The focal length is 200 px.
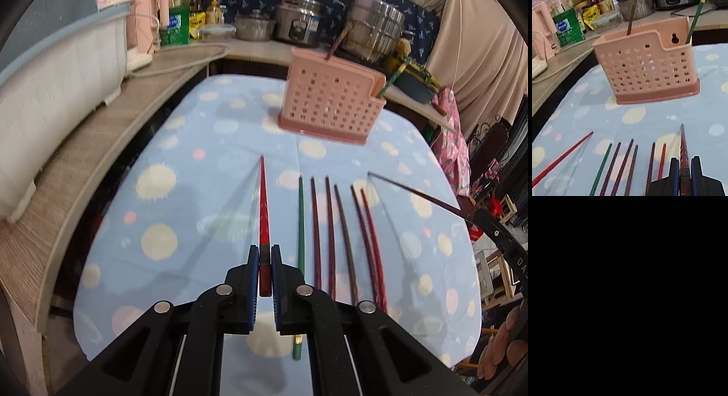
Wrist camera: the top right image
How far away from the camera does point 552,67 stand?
701 mm

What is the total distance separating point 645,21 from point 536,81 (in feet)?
1.82

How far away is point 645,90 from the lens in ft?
1.33

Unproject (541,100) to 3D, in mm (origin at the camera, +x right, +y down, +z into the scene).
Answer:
(-248, 2, 513)

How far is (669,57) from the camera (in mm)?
351

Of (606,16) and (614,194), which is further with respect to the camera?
(606,16)

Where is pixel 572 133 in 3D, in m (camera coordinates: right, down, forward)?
(-0.131, 0.076, 0.431)

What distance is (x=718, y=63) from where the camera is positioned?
44.8 centimetres

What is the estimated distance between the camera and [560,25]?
33.37 inches

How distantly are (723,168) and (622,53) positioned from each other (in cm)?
26.3

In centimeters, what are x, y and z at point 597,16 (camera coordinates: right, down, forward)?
(-21.8, -47.8, 110.9)

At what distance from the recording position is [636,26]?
0.40 metres

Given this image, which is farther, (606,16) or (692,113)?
(606,16)

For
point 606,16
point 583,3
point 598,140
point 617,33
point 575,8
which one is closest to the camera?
point 598,140

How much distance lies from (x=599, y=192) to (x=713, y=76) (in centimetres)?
33.0

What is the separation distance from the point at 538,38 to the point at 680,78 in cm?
67.5

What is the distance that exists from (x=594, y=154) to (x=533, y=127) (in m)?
0.27

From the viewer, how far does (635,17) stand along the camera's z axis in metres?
0.96

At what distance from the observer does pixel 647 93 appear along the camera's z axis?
0.41 metres

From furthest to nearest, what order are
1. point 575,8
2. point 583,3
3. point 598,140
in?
point 583,3, point 575,8, point 598,140

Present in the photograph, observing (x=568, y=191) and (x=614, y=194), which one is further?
(x=568, y=191)

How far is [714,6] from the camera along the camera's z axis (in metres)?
0.82

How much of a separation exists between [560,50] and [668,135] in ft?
2.42
